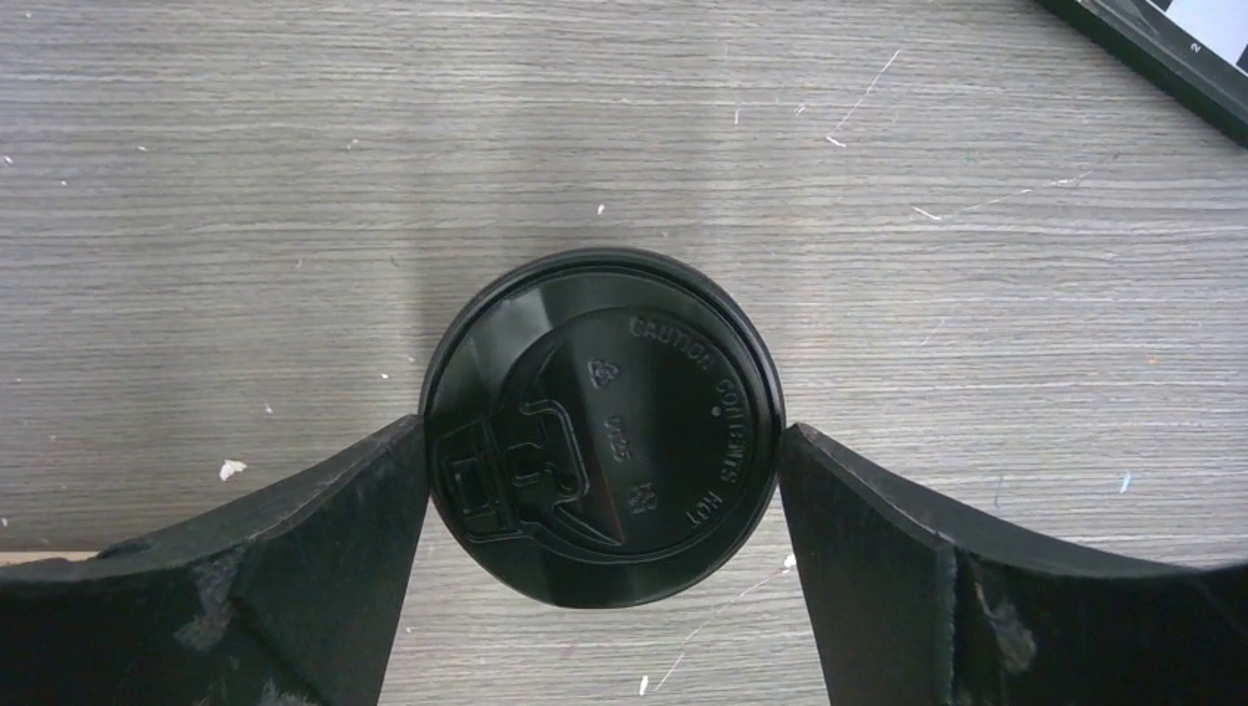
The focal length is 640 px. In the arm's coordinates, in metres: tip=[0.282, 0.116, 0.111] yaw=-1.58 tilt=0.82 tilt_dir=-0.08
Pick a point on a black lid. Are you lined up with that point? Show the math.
Black lid: pixel (604, 405)
Where the gripper would land if lowered straight down: (603, 437)
Offset right in the image: about 0.000 m
Offset up in the image: about 0.008 m
Image right, in the arm's axes = (cos(yaw), sin(yaw)) = (cos(-1.58), sin(-1.58)) = (-0.009, -1.000)
Image up, in the arm's axes = (-sin(yaw), cos(yaw)) = (1.000, -0.009)
Move = offset right * image right + offset up * image up = 0.000 * (-0.009, -1.000) + 0.008 * (1.000, -0.009) = (0.008, 0.000) m
New position = tip + move = (0.282, 0.116) + (0.008, 0.000) = (0.290, 0.116) m
Distance to move = sqrt(0.008^2 + 0.000^2) = 0.008 m
Lined up (within 0.02 m)? 0.008 < 0.02, so yes
